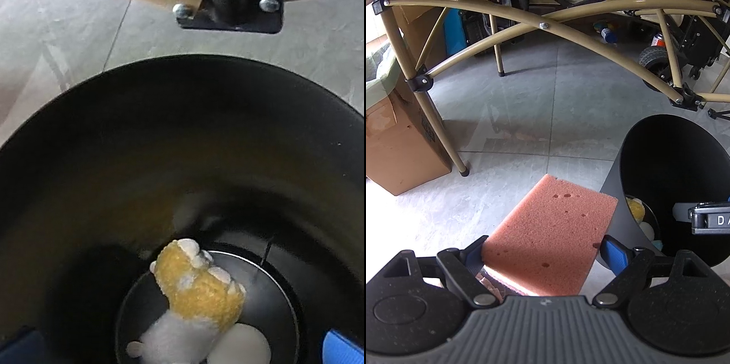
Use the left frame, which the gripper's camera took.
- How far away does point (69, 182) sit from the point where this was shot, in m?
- 0.245 m
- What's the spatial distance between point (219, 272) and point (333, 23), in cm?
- 44.5 cm
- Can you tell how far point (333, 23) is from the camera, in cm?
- 60.1 cm
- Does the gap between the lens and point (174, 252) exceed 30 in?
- no
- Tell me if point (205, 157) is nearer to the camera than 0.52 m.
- yes
